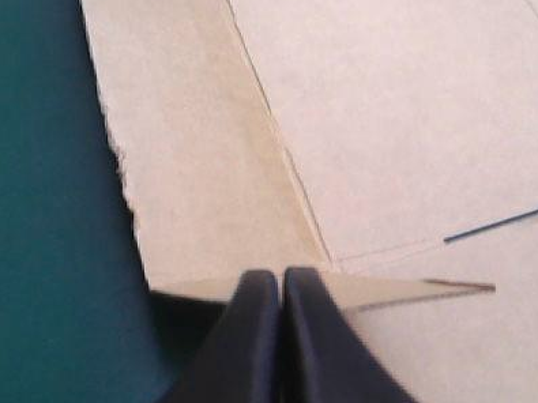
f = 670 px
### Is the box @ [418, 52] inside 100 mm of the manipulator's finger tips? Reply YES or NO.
NO

